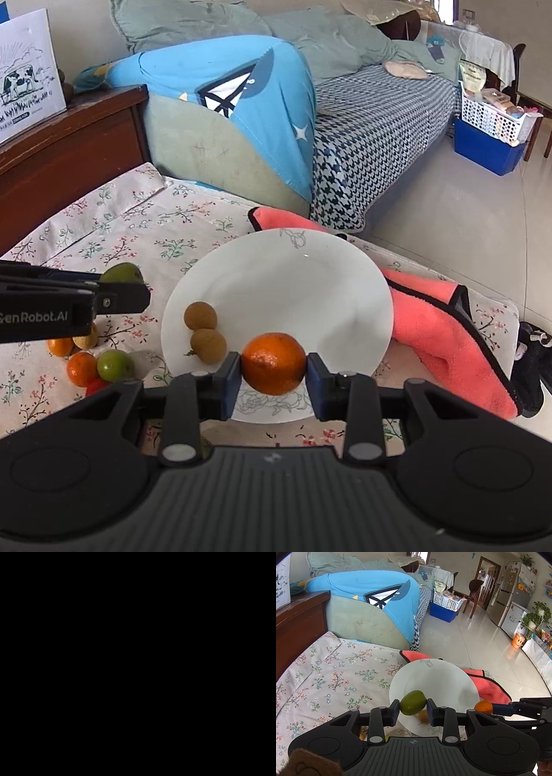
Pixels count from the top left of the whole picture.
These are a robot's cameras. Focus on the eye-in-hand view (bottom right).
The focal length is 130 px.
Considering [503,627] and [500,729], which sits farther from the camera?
[503,627]

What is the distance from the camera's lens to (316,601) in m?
0.249

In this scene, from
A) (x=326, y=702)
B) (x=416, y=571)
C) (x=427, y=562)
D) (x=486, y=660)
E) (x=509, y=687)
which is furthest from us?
(x=427, y=562)

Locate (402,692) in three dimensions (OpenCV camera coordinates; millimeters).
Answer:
(-24, 45, 271)

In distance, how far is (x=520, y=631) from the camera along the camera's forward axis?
1.785 meters

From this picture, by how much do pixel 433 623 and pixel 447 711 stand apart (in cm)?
154.8

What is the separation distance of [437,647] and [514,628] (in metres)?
2.052

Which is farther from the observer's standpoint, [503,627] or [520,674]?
[503,627]

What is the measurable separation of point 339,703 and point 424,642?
3.154 ft

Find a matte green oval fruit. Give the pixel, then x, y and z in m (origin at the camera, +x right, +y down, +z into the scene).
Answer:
(413,703), at (-0.001, 0.035, 0.138)

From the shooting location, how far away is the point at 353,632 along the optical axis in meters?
0.389

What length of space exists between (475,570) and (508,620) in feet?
8.606

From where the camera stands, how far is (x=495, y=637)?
1767mm

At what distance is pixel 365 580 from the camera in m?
0.276

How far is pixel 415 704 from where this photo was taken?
13.8 cm

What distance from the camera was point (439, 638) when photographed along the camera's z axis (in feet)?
4.003

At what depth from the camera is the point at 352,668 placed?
30.7cm

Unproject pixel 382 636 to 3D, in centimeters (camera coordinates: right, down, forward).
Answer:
(-10.0, -11.2, 39.0)
